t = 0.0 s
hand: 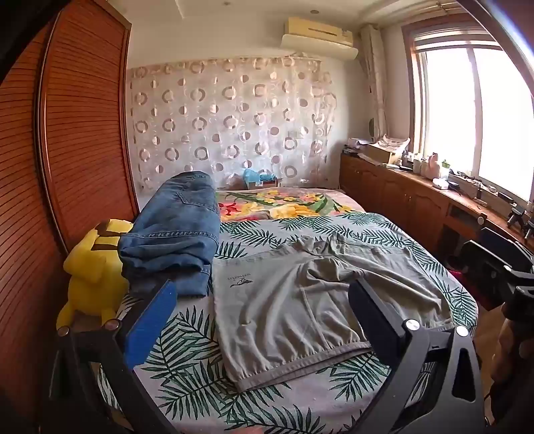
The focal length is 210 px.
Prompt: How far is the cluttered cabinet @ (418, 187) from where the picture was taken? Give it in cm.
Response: 119.6

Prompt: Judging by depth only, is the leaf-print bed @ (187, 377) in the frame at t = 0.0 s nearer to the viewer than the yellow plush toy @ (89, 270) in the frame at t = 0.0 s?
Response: Yes.

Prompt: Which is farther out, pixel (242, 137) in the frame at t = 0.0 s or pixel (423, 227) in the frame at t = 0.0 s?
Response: pixel (242, 137) in the frame at t = 0.0 s

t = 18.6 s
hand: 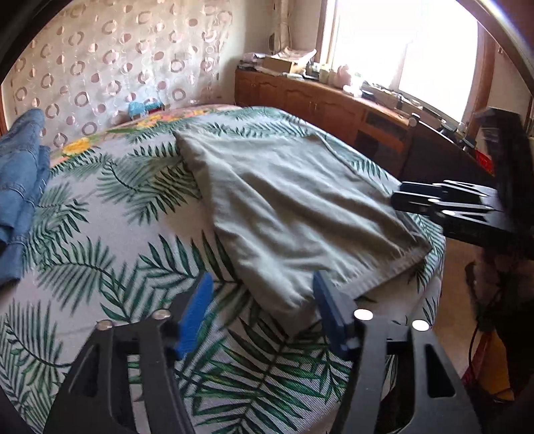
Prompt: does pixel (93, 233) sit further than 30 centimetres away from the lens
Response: No.

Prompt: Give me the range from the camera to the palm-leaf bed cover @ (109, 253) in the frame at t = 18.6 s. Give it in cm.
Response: 14.0

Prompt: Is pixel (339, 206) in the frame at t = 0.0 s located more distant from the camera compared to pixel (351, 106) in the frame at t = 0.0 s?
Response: No.

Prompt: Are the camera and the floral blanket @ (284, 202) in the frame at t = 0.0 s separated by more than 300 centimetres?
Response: No.

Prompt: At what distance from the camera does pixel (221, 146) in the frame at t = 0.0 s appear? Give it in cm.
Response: 200.5

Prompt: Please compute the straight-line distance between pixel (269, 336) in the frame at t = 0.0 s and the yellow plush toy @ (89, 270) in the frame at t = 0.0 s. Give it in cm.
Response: 50.3

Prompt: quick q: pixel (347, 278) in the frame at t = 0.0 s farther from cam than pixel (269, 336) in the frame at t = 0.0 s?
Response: Yes.

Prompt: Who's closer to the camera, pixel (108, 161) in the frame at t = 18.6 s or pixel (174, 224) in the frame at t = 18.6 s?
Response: pixel (174, 224) in the frame at t = 18.6 s

